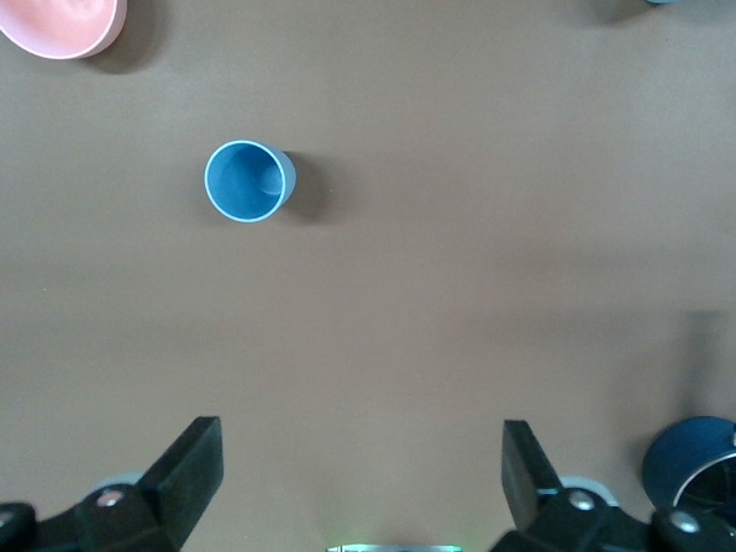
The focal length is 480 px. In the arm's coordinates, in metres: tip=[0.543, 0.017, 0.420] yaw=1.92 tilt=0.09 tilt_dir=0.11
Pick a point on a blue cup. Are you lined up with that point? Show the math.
Blue cup: at (251, 175)
Going straight down, the gripper lands at: (393, 236)
Gap right in the picture ≈ -0.162 m
Gap up in the picture ≈ 0.075 m
Picture right, in the arm's axes = (cos(yaw), sin(yaw)) = (cos(1.92), sin(1.92)) = (-0.342, 0.940)
Picture up, in the arm's axes = (-sin(yaw), cos(yaw)) = (-0.940, -0.342)
Move = gap right * picture right + gap up * picture up = -0.162 * (-0.342, 0.940) + 0.075 * (-0.940, -0.342) = (-0.015, -0.178) m
Target = tip + move = (0.543, 0.017) + (-0.015, -0.178) = (0.528, -0.161) m
Distance to move = sqrt((-0.015)^2 + (-0.178)^2) = 0.179 m
Lined up (within 0.02 m)? 0.179 >= 0.02, so no
